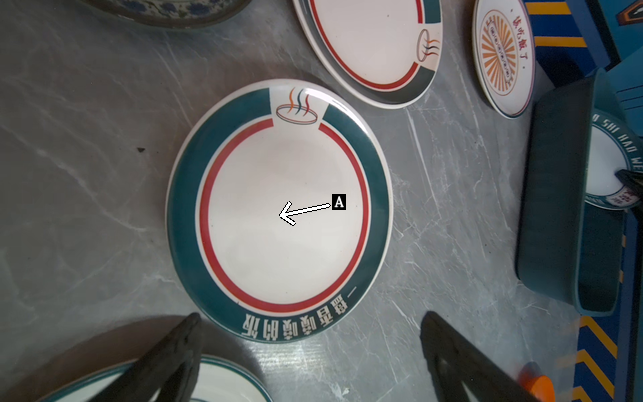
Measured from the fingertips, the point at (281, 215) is 9.9 centimetres away.
